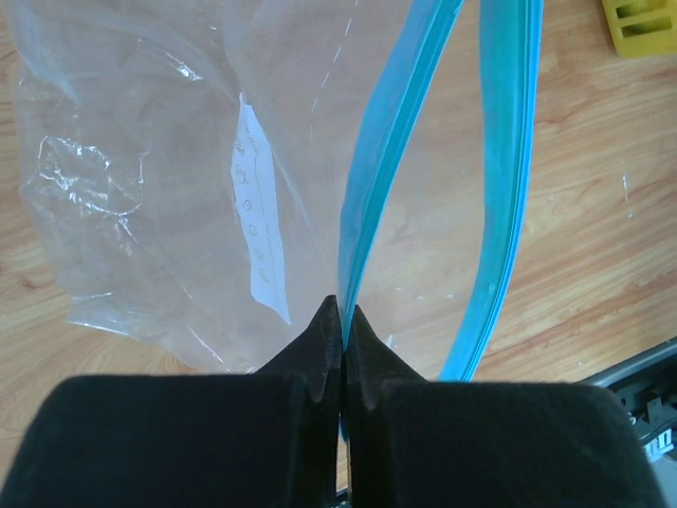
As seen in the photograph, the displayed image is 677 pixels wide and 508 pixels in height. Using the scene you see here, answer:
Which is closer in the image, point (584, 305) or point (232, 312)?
point (232, 312)

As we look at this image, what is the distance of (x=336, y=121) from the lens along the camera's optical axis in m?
0.294

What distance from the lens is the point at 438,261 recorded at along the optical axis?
337 millimetres

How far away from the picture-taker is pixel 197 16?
0.854 feet

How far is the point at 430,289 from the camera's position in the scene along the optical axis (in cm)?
34.1

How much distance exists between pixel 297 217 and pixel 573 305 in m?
0.270

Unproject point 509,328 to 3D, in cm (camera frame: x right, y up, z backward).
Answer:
(14.7, -6.3, -36.8)

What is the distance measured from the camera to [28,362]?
280mm

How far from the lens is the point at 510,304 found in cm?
36.3

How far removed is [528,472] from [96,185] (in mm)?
302

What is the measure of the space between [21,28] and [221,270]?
0.185m

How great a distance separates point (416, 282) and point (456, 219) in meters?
0.060

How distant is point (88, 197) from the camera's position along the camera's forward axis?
0.878 feet

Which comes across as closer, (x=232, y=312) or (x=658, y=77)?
(x=232, y=312)

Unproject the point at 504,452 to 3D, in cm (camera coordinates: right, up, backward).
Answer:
(1.2, -1.5, -3.1)

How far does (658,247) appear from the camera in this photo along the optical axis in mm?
389

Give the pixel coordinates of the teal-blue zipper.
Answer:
(386, 159)

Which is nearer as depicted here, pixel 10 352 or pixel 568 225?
pixel 10 352
